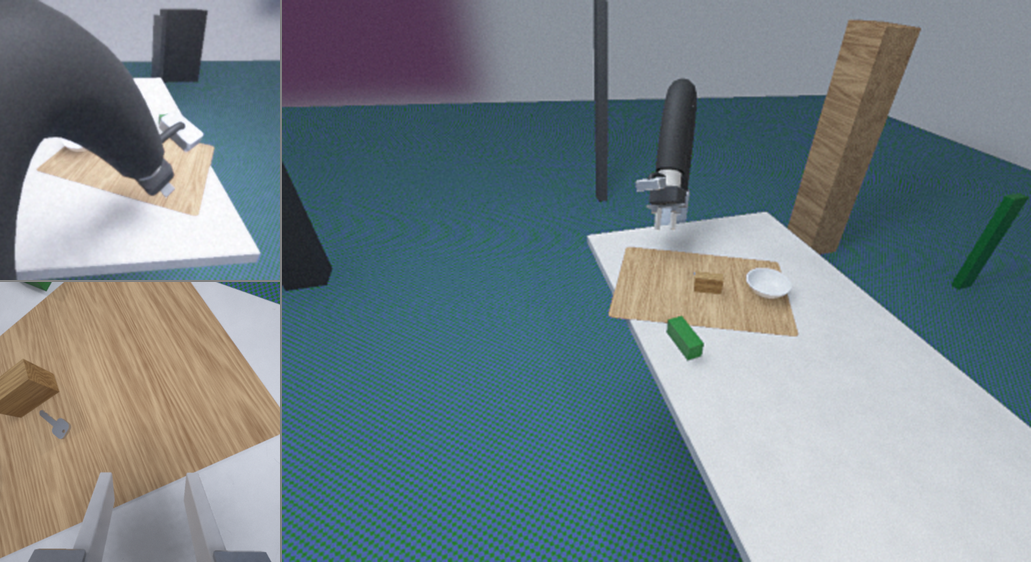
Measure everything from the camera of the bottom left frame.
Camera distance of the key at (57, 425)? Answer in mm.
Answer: 215 mm
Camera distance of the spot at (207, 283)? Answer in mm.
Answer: 182 mm
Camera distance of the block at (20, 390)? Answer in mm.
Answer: 199 mm
